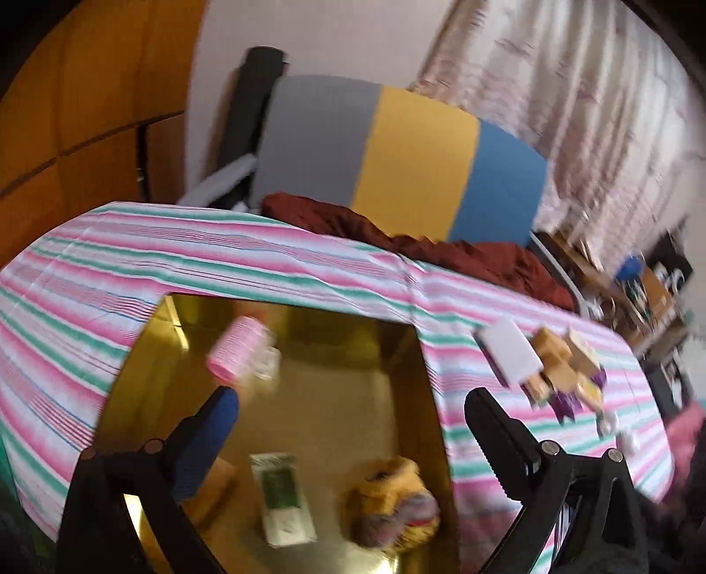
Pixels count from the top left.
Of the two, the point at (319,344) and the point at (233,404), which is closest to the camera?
the point at (233,404)
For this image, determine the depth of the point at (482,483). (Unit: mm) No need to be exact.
roughly 209 millimeters
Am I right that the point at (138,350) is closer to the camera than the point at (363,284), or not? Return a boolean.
true
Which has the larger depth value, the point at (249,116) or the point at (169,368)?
the point at (249,116)
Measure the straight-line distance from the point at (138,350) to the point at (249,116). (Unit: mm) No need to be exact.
roughly 992 millimeters
